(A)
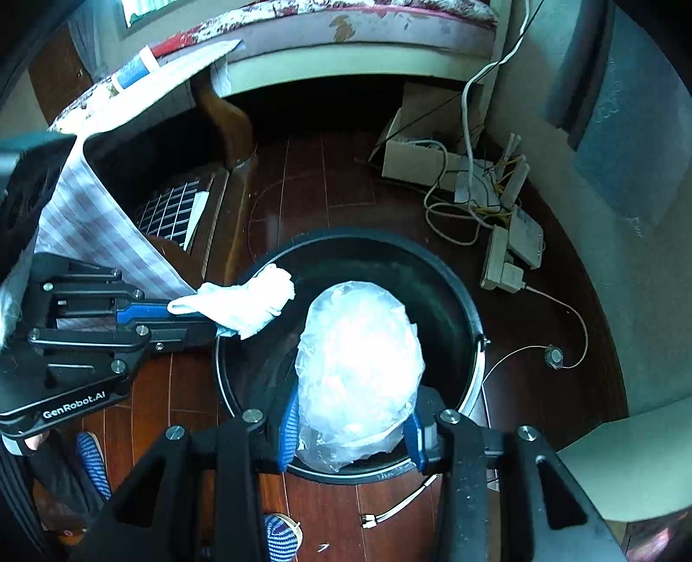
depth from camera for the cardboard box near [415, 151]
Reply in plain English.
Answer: It's 566 millimetres away.
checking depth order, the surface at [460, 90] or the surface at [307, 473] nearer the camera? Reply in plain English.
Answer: The surface at [307, 473], by the look of it.
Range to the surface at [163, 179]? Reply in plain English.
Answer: The surface at [163, 179] sits about 620 millimetres away.
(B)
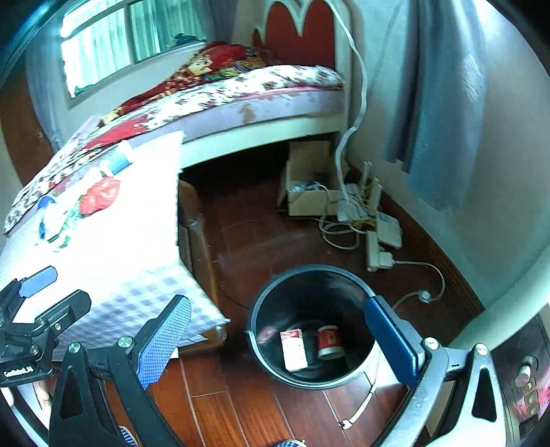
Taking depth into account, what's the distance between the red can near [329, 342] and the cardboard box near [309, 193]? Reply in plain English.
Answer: 533 millimetres or so.
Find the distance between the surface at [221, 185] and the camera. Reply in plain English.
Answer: Close to 1099 millimetres.
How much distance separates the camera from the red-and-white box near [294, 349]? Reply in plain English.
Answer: It's about 479 millimetres away.
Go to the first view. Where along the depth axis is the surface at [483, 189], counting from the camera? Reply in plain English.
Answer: Close to 582 millimetres.
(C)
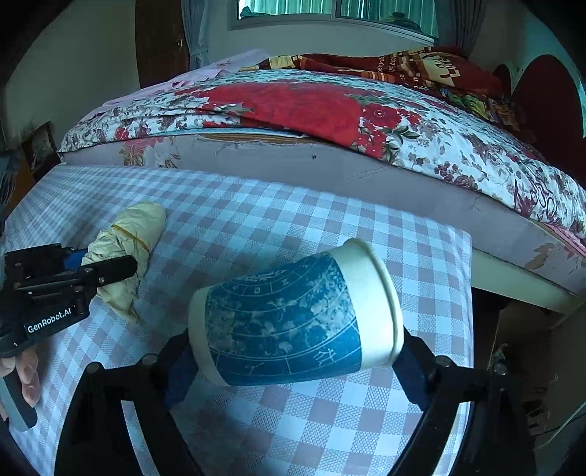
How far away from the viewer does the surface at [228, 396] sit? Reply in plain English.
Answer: Estimated at 108 millimetres.
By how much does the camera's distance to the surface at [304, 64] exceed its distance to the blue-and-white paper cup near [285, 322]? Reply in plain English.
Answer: 671 millimetres.
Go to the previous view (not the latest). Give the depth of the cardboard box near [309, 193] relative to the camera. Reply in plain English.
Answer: Somewhere near 786 millimetres.
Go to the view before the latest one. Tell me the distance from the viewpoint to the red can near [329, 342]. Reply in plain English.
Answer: I'd estimate 476 millimetres.
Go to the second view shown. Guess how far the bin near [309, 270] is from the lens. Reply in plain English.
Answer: About 411 millimetres from the camera.
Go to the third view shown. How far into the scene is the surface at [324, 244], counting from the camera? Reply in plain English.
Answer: 185 millimetres from the camera.
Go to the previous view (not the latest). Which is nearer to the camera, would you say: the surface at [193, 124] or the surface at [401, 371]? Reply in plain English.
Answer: The surface at [401, 371] is the nearer one.
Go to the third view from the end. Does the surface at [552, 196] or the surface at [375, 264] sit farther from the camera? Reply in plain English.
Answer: It's the surface at [552, 196].
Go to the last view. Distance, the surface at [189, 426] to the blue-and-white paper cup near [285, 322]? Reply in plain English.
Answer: ~96 millimetres
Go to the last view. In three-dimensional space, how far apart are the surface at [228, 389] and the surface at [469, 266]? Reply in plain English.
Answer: 247 millimetres or so.
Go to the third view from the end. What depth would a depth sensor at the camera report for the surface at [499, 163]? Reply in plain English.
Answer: Its depth is about 622 millimetres.
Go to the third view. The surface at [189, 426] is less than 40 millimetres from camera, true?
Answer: no
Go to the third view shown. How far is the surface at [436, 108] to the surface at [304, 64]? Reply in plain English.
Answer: Approximately 724 millimetres.
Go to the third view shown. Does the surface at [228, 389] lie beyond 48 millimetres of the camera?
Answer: yes
